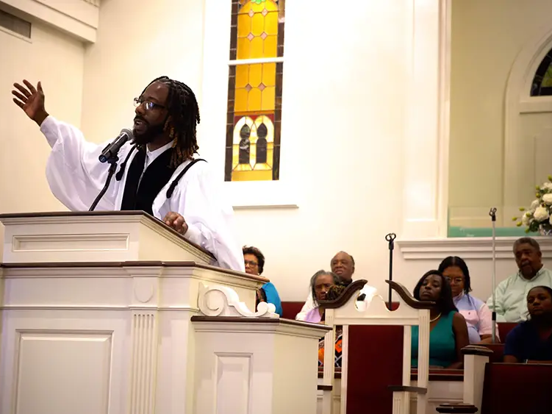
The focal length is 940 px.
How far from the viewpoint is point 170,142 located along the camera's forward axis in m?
4.17

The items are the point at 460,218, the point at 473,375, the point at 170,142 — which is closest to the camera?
the point at 170,142

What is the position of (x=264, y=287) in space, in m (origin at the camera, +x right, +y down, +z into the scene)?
(-0.09, 0.67, 7.88)

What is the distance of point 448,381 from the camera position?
5491mm

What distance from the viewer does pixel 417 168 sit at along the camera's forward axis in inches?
352

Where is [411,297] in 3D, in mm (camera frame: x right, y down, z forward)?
(806, 539, 5635)

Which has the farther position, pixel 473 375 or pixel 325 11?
pixel 325 11

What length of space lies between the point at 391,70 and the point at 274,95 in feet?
4.04

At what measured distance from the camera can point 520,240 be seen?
7.59m

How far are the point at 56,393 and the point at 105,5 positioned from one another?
772 cm

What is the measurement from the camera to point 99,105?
10.1 meters

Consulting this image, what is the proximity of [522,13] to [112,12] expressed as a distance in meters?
4.49

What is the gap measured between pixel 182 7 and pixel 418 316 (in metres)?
5.60

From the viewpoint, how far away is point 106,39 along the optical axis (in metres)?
10.3

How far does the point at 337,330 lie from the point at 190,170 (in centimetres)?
241

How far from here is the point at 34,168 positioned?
30.7 feet

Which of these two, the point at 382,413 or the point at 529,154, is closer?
the point at 382,413

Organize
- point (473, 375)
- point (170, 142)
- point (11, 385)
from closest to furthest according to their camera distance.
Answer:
point (11, 385) < point (170, 142) < point (473, 375)

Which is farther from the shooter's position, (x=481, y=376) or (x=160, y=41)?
(x=160, y=41)

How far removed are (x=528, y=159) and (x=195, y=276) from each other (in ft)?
25.1

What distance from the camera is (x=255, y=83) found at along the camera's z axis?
9732 mm

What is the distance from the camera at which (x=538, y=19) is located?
33.6ft

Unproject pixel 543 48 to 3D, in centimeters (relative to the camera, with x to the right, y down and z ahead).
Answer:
(288, -171, 1020)
